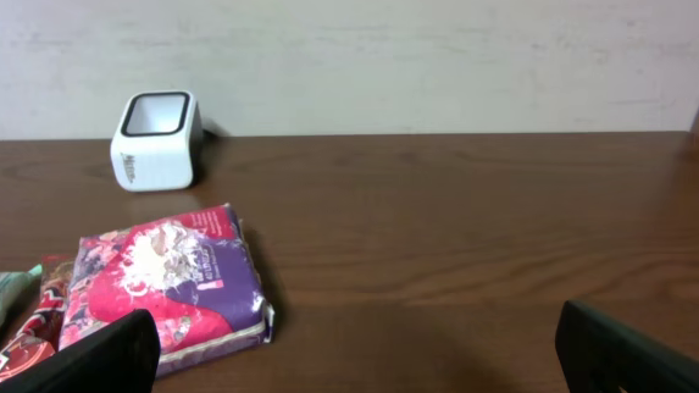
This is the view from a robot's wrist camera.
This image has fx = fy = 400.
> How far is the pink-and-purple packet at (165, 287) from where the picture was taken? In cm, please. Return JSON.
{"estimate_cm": 25}
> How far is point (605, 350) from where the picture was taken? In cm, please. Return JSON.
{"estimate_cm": 8}
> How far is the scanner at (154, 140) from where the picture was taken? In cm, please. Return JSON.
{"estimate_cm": 45}
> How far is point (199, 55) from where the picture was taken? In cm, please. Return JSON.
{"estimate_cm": 55}
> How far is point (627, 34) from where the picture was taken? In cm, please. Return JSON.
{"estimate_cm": 55}
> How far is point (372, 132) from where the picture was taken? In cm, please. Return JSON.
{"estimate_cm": 62}
